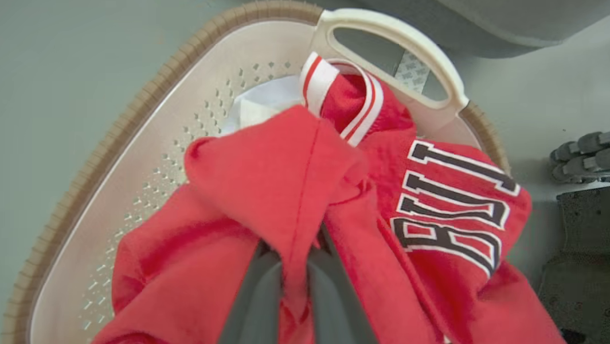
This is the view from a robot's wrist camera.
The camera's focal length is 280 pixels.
distance from camera to pixel column 418, row 207 in cm?
17.4 cm
Estimate the true distance between pixel column 29, row 97 and the basket at column 174, row 138. Use cm.
25.4 cm
is pixel column 29, row 97 more distant from the lens than pixel column 214, row 66
Answer yes or no.
Yes
the depth at the basket at column 174, row 138 in cm?
18.9 cm
Please give distance of pixel column 398, row 133 from pixel column 183, row 121. Use cm.
14.6 cm
